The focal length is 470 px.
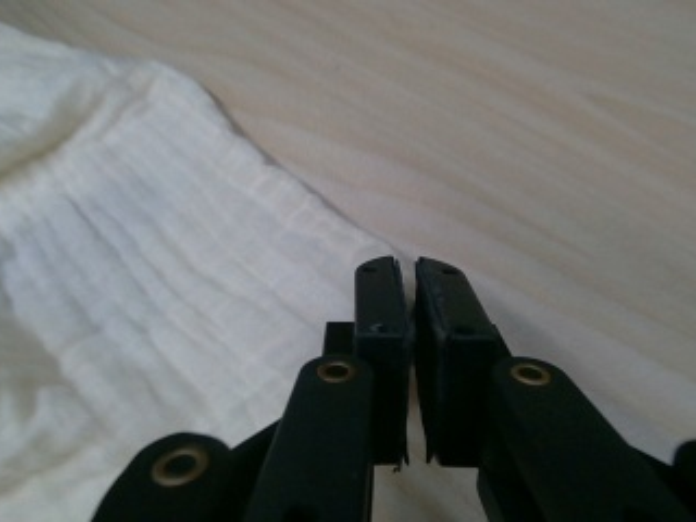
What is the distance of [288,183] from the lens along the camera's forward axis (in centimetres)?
15.0

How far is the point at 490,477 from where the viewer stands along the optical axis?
70 mm

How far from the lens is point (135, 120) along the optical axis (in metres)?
0.171

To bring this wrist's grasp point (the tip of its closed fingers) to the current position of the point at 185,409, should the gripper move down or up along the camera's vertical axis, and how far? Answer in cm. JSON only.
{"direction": "down", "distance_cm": 3.0}

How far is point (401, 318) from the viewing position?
0.081m

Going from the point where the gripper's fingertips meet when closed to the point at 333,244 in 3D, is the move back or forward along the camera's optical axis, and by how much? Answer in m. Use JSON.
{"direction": "forward", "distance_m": 0.026}

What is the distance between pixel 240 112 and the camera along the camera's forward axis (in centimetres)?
16.7

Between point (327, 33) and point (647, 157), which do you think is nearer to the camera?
point (647, 157)

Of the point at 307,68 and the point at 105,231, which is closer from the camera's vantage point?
the point at 105,231

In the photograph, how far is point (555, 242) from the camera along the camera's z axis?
130 mm

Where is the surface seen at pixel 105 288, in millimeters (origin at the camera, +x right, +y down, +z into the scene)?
(-72, 8, 141)

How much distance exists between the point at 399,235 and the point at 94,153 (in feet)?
0.368

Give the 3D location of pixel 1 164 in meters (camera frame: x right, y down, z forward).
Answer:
(-0.123, -0.034, 0.169)

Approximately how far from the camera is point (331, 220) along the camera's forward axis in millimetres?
142

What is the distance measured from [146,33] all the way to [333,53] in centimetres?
8.0

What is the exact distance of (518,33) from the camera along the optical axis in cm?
16.8

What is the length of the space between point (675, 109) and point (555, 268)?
70 millimetres

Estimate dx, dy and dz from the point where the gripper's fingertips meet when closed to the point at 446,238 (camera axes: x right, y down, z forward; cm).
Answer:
(1.7, -1.5, 2.3)

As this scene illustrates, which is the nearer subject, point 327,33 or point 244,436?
point 244,436

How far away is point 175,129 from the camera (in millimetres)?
167

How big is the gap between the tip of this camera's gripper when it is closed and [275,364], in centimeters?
3.8

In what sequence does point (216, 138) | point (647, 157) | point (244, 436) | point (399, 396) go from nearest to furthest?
point (399, 396), point (244, 436), point (647, 157), point (216, 138)

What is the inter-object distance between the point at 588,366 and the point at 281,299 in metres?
0.081

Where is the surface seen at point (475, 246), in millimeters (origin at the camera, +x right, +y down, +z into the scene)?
(36, -4, 133)

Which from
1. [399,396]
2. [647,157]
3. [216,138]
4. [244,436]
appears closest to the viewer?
[399,396]

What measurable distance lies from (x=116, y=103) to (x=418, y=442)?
0.161 m
